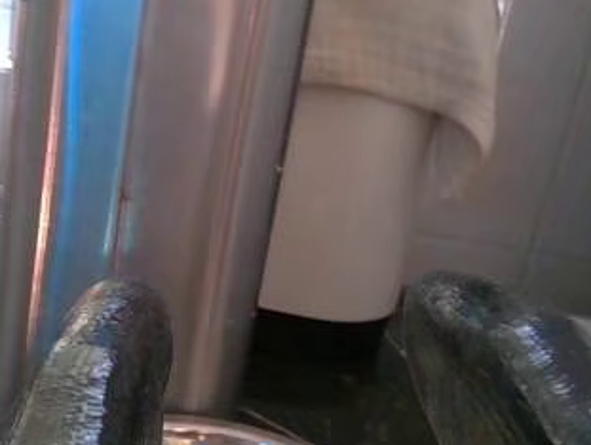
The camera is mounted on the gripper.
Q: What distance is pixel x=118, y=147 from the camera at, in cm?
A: The camera is 28.1 cm from pixel x=118, y=147.
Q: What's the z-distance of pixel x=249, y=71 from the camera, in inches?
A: Depth: 10.9 in.
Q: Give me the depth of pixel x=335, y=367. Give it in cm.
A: Depth: 46.0 cm.
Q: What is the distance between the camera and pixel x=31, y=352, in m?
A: It's 0.306 m away.
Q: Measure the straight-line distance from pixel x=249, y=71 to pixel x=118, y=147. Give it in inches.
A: It comes to 2.2 in.
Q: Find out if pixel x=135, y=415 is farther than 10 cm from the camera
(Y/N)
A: N
